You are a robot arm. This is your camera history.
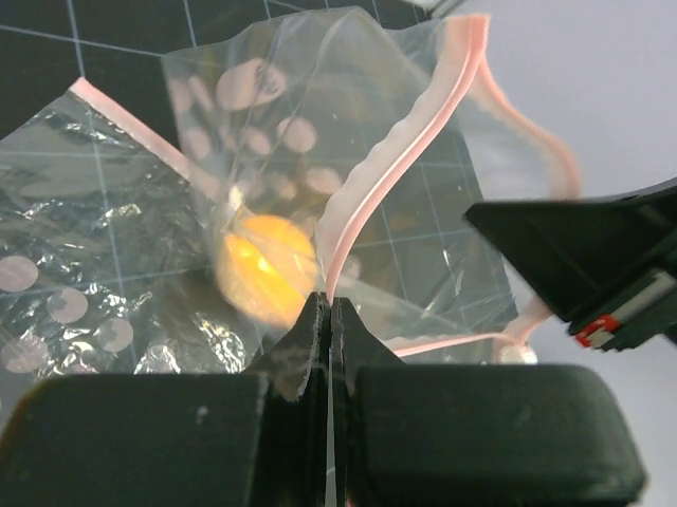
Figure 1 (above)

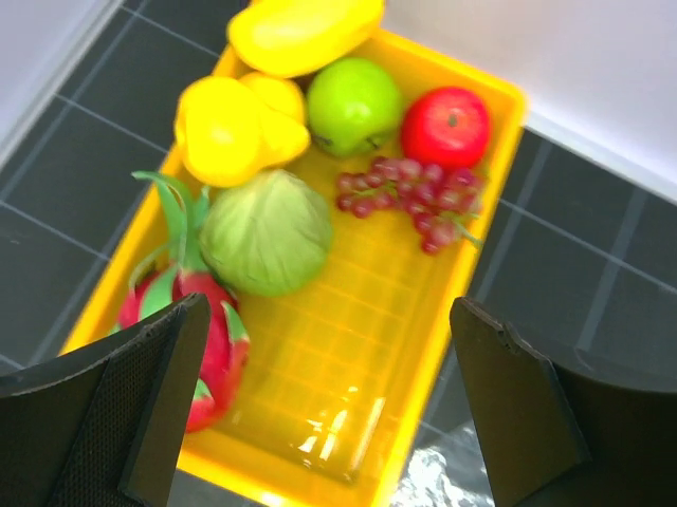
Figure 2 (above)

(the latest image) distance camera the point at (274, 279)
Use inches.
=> 11.6 in.
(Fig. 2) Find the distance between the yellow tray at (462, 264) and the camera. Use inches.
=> 12.3 in.
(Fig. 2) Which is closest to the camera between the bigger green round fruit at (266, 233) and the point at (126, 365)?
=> The point at (126, 365).
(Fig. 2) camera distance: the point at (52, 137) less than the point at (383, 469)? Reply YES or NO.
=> NO.
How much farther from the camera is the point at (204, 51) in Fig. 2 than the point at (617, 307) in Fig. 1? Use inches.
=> 8.4 in.
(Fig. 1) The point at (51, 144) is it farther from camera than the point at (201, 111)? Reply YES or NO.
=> NO.
